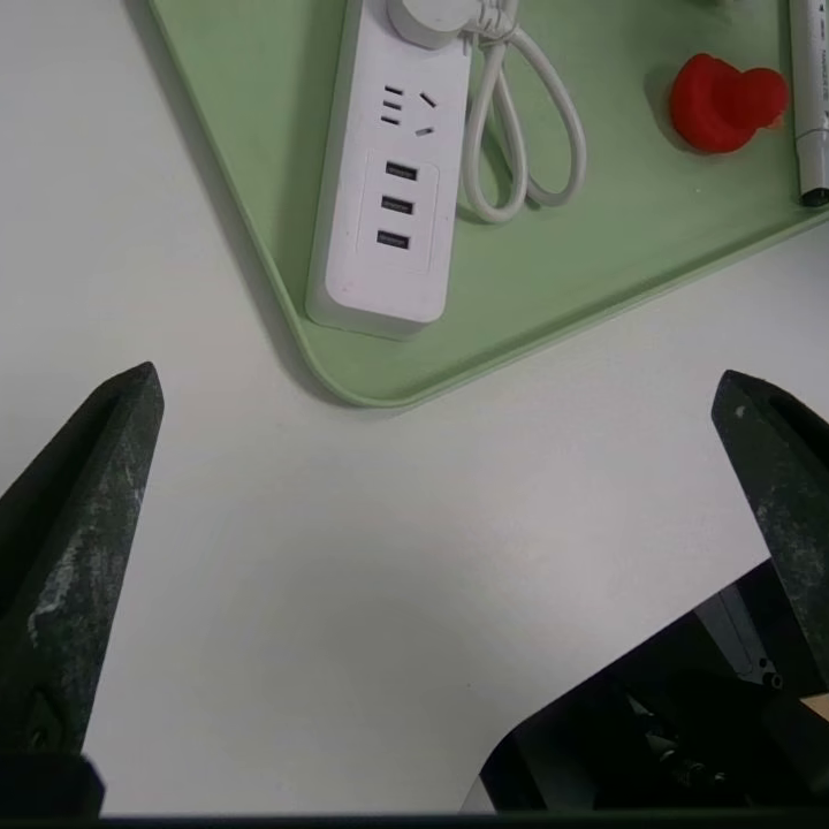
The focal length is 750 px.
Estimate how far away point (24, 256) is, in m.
0.268
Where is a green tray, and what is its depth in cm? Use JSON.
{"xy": [677, 211], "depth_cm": 36.3}
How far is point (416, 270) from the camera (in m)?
0.279
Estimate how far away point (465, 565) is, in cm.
30.9
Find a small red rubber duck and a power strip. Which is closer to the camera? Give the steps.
Small red rubber duck: pixel (729, 101), depth ≈ 34.8 cm
Power strip: pixel (396, 134), depth ≈ 28.4 cm
Depths: 28.4 < 34.8
Answer: power strip
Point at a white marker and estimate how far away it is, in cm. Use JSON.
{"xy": [805, 122], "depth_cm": 38.8}
